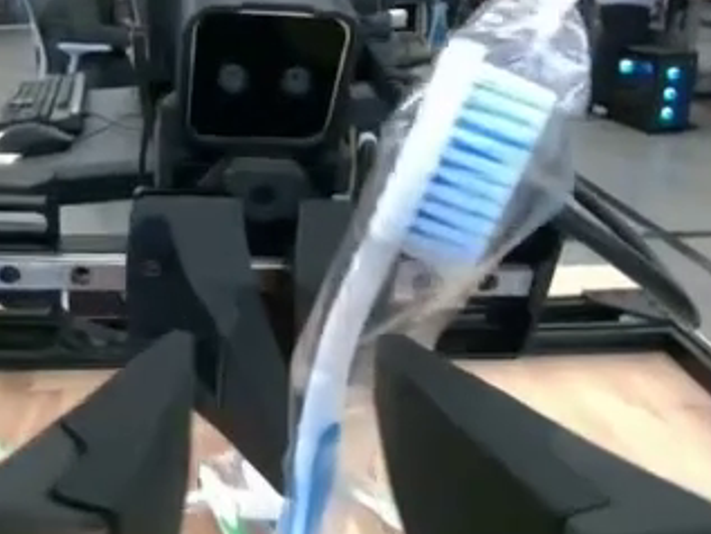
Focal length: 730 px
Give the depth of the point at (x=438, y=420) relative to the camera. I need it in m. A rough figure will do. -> ~0.09 m
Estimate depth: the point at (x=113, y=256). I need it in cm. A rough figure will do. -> ~20 cm
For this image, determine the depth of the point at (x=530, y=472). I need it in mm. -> ~70 mm
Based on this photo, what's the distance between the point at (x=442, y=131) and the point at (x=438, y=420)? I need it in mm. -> ~38 mm
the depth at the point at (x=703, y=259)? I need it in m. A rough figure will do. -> ~3.01 m
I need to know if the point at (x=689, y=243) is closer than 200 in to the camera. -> yes
